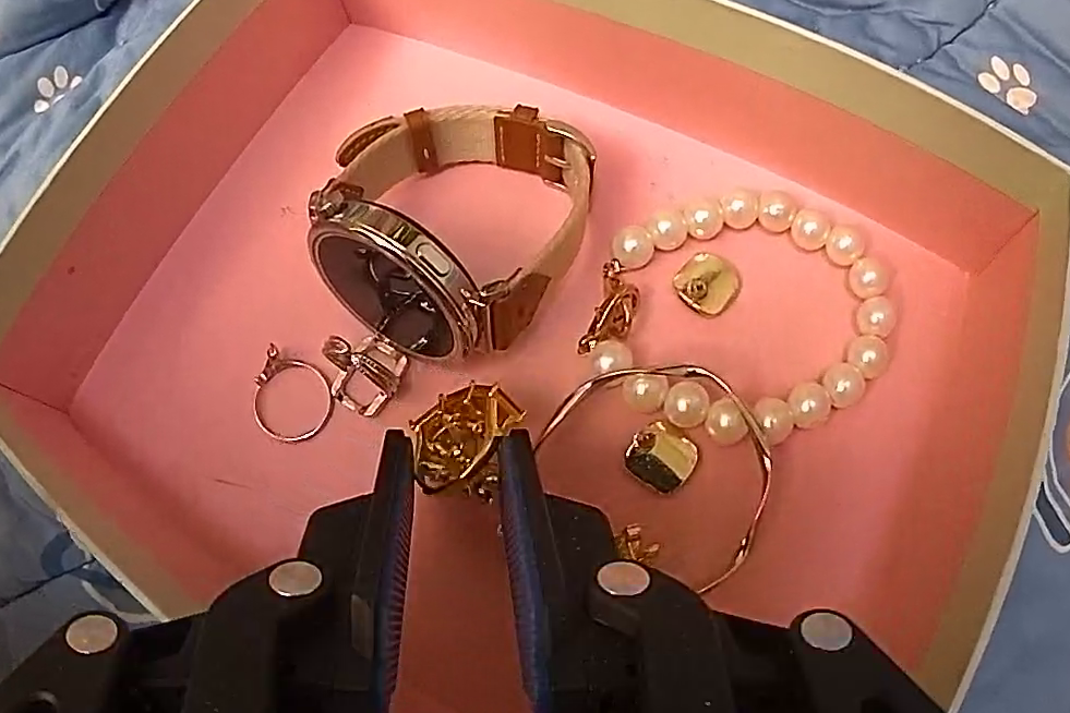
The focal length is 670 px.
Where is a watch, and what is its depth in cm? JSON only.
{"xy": [384, 264], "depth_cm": 12.5}
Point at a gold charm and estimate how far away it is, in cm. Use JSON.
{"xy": [456, 436], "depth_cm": 12.5}
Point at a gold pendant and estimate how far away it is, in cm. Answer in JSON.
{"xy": [662, 460], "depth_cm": 12.9}
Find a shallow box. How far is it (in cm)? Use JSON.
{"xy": [111, 342], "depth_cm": 16.7}
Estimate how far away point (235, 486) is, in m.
0.145
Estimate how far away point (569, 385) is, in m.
0.141
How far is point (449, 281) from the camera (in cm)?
12.0
